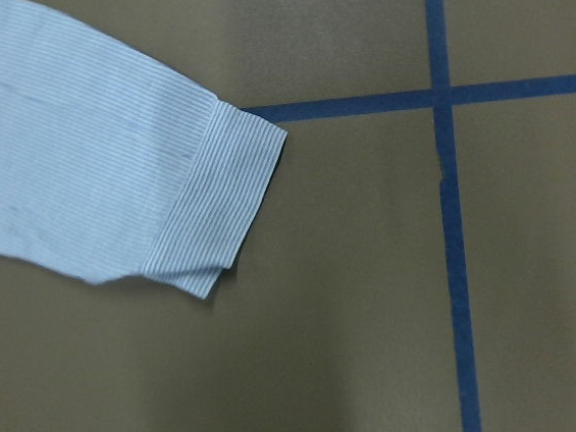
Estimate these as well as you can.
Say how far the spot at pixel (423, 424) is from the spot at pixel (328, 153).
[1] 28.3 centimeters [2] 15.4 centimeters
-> 2
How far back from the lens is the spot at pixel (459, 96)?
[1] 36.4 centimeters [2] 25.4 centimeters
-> 2
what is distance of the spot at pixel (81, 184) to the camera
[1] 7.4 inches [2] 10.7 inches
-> 2
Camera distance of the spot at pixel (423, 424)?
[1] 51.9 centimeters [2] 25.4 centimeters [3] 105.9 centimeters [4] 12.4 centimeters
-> 2
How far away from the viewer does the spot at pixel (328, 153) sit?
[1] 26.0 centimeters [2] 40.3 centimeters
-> 1
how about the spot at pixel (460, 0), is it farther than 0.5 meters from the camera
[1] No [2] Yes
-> 1
